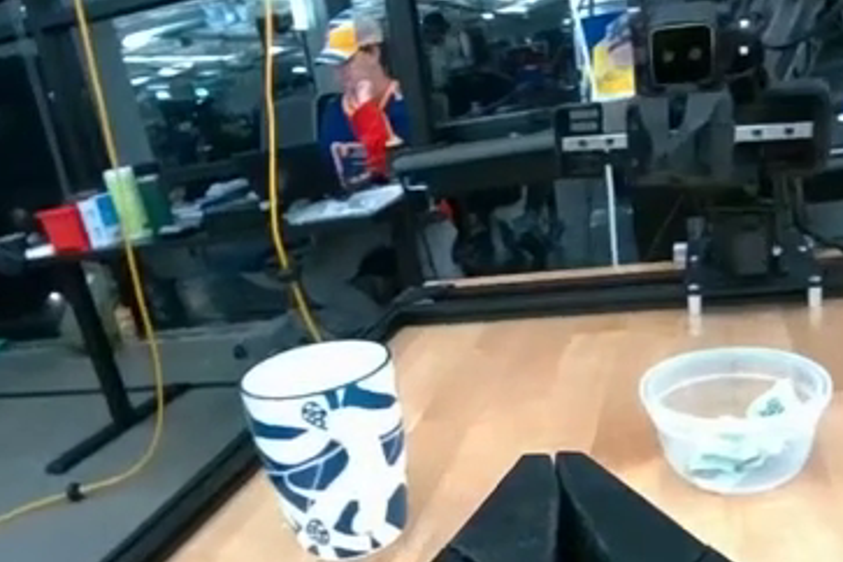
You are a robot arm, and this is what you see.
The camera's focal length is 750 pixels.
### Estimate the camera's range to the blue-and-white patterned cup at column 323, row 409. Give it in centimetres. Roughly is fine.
Around 38 cm.

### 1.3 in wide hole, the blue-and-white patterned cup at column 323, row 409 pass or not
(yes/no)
no

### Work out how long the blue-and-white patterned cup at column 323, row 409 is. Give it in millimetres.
It's about 125 mm long.

